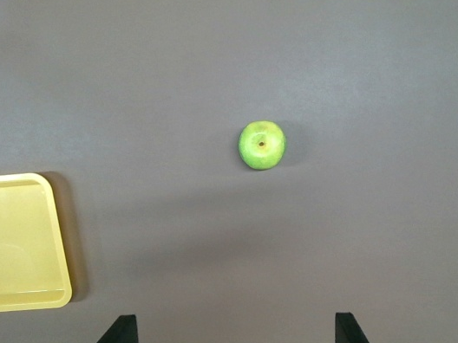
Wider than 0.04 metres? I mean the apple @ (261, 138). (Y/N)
Y
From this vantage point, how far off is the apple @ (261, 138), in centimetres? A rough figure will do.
53 centimetres from the camera.
